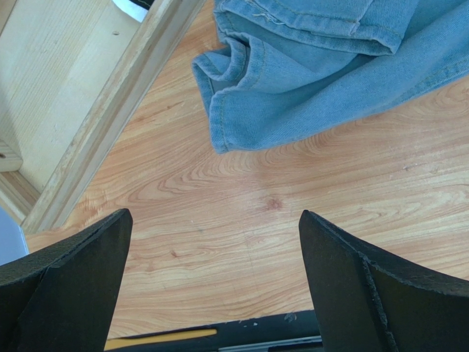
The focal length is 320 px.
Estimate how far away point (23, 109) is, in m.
0.42
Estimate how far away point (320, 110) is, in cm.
28.5
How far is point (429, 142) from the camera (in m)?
0.29
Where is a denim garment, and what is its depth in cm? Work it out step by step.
Pixel: (324, 60)
Endpoints: (195, 76), (462, 76)
Size in pixels = 462 - 195 = 267 px
Physical size ≈ 24.4 cm
Depth = focal length · physical size / size in pixels = 320 · 24.4 / 267 = 29.2 cm
